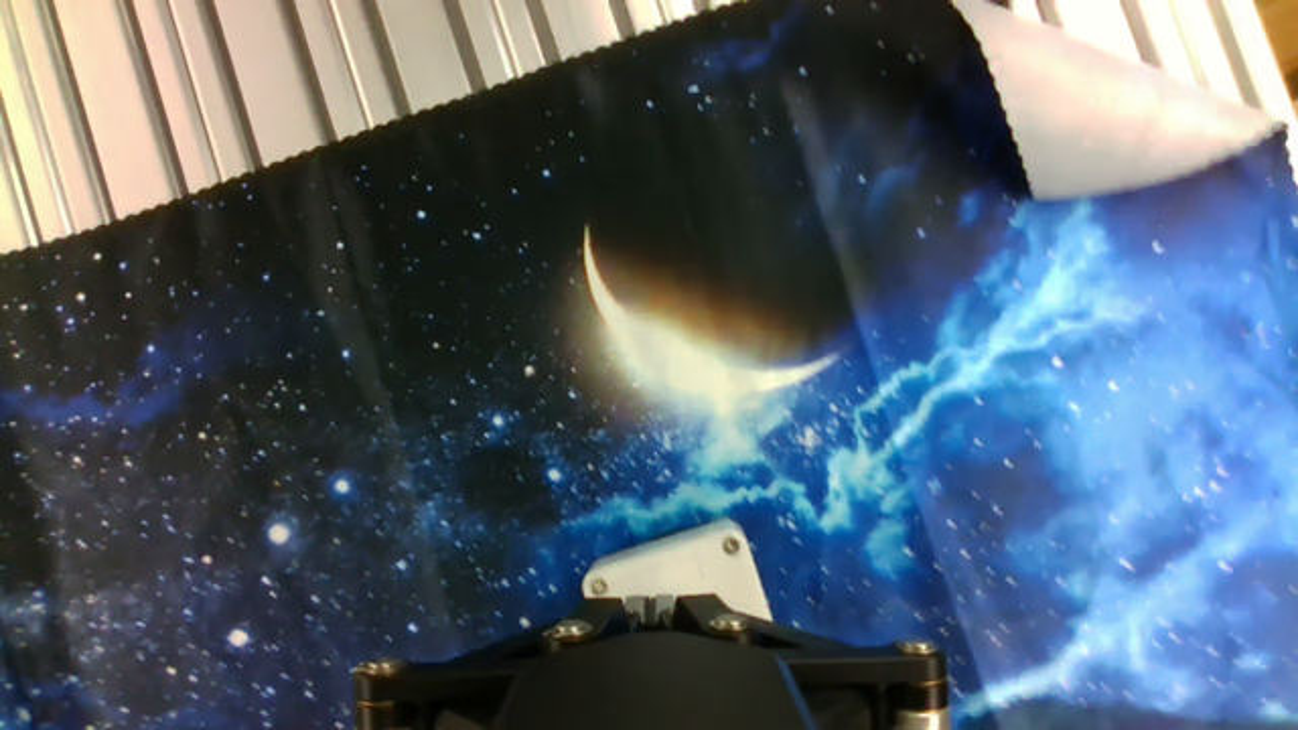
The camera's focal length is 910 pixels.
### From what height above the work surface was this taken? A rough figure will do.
The camera is at 449 mm.

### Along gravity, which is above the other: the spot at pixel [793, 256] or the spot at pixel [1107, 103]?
The spot at pixel [1107, 103] is higher.

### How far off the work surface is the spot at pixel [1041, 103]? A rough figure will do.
It's 48 mm up.

